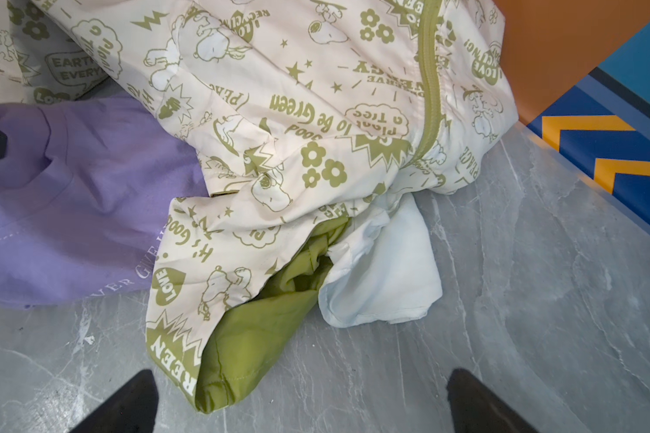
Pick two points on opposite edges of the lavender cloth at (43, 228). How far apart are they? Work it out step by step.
Physical span ≈ 14.2 cm
Edge pixels: (22, 105), (57, 302)
Span in the image = √((57 − 22)² + (302 − 105)²) = 200 px
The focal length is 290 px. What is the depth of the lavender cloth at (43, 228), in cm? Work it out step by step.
Depth = focal length × physical span ÷ span in the image = 290 × 14.2 ÷ 200 = 20.6 cm
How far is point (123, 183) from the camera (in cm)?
25.0
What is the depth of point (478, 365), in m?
0.271
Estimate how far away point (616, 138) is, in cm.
36.3
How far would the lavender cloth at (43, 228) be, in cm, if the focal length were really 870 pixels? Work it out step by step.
Depth = focal length × physical span ÷ span in the image = 870 × 14.2 ÷ 200 = 61.8 cm
